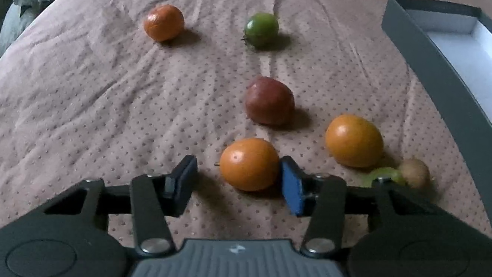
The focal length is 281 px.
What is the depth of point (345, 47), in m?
0.258
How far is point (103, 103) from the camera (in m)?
0.203
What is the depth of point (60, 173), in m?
0.156
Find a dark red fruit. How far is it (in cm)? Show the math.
Pixel: (269, 101)
Endpoints: (245, 96), (295, 107)
Apparent size = √((295 - 245)² + (107 - 96)²) = 51 px
Physical size ≈ 3.6 cm
Distance from the camera = focal length × physical size / apparent size = 281 × 3.6 / 51 = 19.8 cm
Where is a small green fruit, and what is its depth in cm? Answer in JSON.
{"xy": [382, 175], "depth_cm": 14.2}
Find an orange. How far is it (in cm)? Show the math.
Pixel: (249, 163)
Endpoints: (249, 138), (249, 191)
Apparent size = 191 - 138 = 53 px
Physical size ≈ 3.1 cm
Distance from the camera = focal length × physical size / apparent size = 281 × 3.1 / 53 = 16.4 cm
